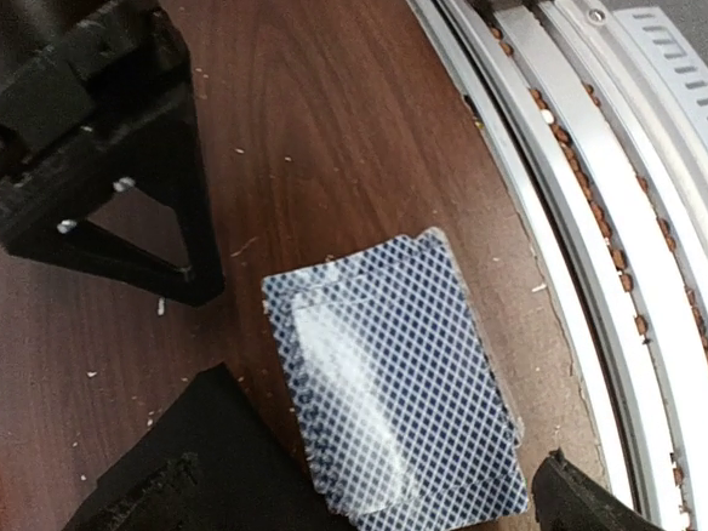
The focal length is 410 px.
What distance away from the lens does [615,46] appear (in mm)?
170

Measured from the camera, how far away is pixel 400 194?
182 millimetres

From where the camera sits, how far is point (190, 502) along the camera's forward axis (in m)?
0.086

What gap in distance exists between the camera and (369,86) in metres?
0.203

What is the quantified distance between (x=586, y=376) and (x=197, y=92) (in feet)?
0.886

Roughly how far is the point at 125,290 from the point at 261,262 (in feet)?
0.301

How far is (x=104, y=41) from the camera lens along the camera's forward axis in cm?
7.0

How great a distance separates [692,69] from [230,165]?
0.267 metres

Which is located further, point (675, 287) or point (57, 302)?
point (57, 302)

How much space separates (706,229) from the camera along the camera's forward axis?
0.137m

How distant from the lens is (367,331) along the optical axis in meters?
0.143

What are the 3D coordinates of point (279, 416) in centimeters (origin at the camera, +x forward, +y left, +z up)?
(16.9, 3.3, -6.6)

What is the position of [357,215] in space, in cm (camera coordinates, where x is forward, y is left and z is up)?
(18.5, -0.1, 2.3)

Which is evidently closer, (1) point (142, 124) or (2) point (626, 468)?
(1) point (142, 124)

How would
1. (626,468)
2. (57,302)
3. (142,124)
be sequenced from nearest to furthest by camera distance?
1. (142,124)
2. (626,468)
3. (57,302)

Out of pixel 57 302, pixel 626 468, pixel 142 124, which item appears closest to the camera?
pixel 142 124

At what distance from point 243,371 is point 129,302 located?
3.42 inches

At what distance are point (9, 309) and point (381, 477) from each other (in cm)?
31.3

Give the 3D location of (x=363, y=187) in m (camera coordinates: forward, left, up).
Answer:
(0.187, -0.004, 0.036)

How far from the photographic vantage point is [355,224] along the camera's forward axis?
183mm

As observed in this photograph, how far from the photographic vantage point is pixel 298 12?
23.6 centimetres

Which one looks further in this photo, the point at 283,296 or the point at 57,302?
the point at 57,302

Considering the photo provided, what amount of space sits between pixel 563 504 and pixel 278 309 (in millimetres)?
115
